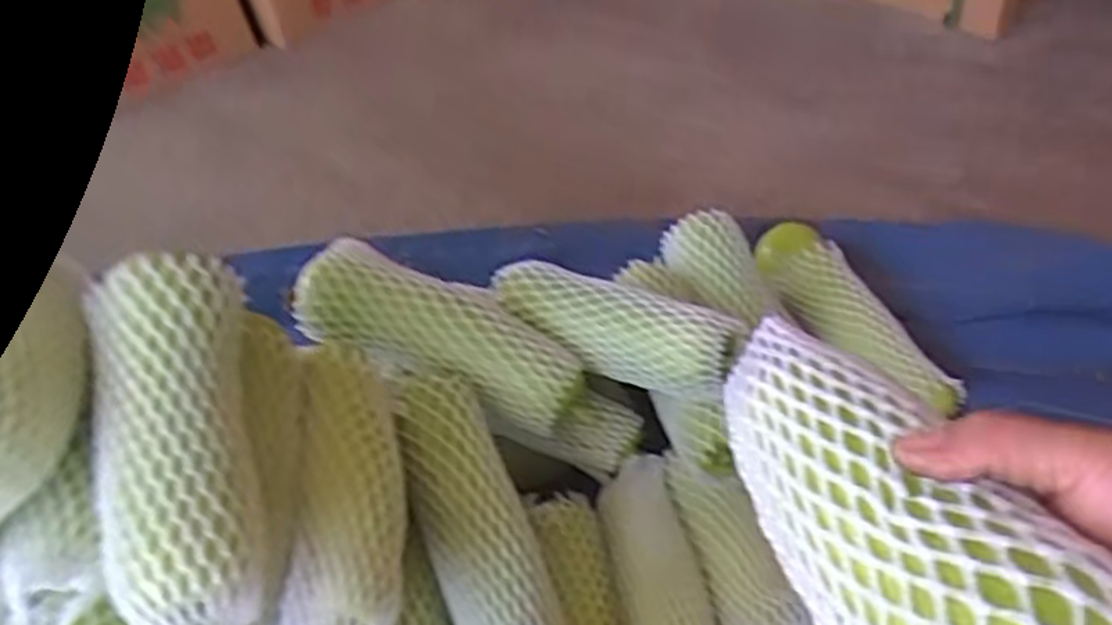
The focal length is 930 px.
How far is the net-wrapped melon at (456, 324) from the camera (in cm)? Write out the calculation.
Edges: (299, 273), (579, 390)
True span ≈ 23.4 cm
Apparent span = √((579 - 299)² + (390 - 273)²) = 303 px
Depth = focal length × true span / apparent span = 930 × 23.4 / 303 = 71.8 cm
